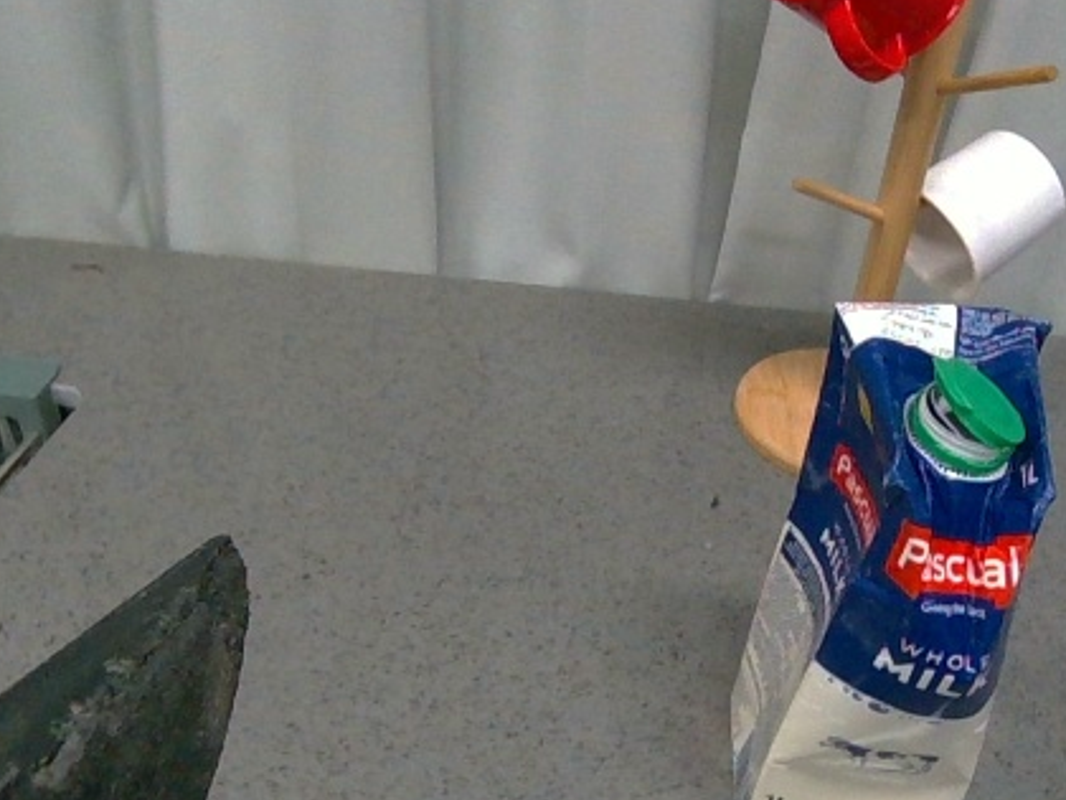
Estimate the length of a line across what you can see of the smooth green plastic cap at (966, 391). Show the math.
Real size ≈ 3.2 cm
Opposite edges: (939, 359), (1013, 445)
Apparent size = √((1013 − 939)² + (445 − 359)²) = 113 px
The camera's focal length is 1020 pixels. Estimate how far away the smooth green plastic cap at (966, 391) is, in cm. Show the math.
Depth = focal length × real size / apparent size = 1020 × 3.2 / 113 = 28.9 cm
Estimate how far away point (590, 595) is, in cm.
48.0
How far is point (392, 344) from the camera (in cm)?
65.1
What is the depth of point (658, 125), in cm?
65.4
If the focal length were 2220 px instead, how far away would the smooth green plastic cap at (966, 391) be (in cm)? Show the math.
Depth = focal length × real size / apparent size = 2220 × 3.2 / 113 = 62.9 cm
